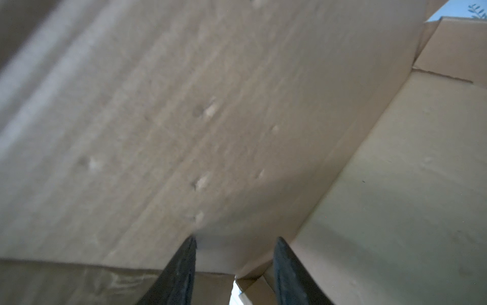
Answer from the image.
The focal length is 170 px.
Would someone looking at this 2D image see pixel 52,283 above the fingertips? no
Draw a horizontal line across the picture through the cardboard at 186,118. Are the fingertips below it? yes
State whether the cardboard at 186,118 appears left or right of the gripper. left
